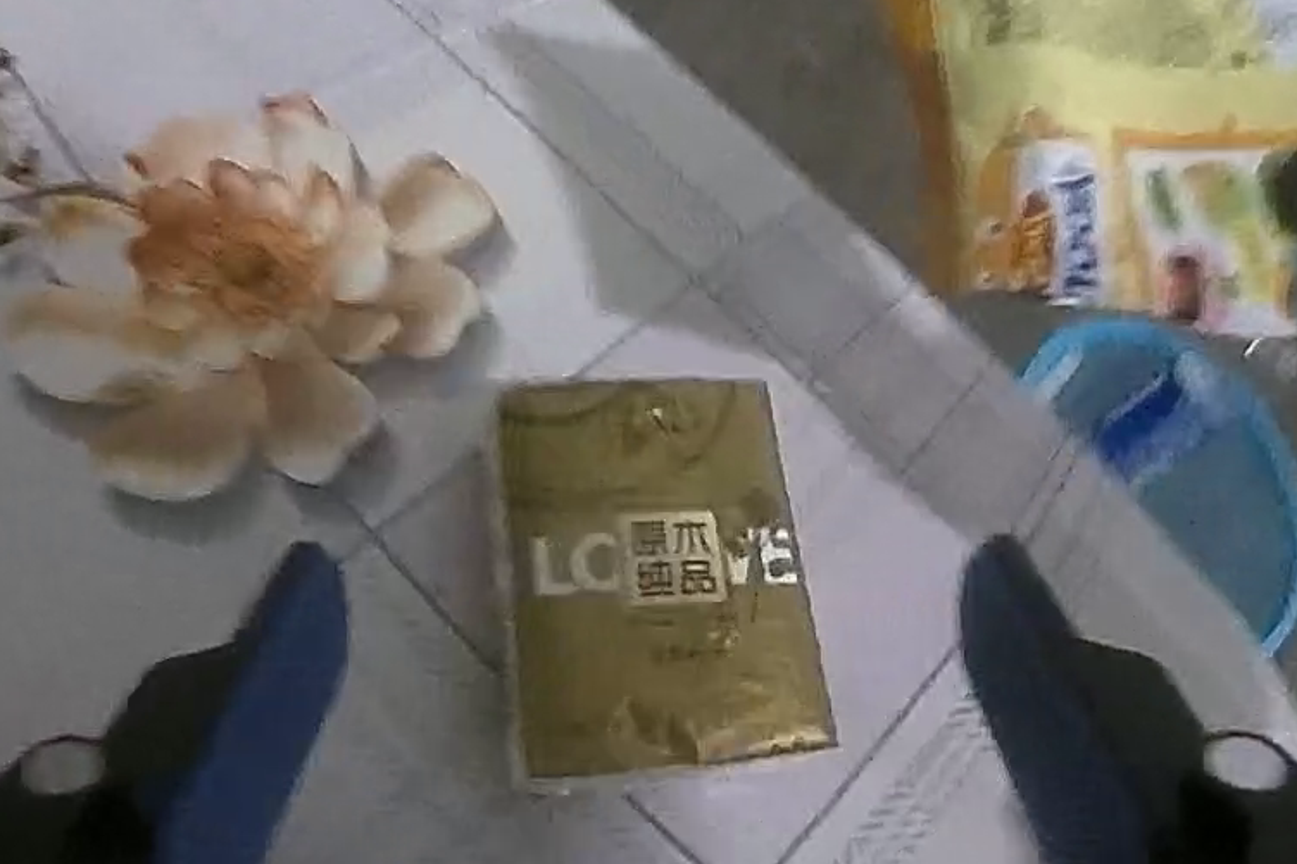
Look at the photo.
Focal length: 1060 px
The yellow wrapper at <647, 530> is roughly 5.2 centimetres across.
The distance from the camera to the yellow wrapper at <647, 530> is 17.8 centimetres.
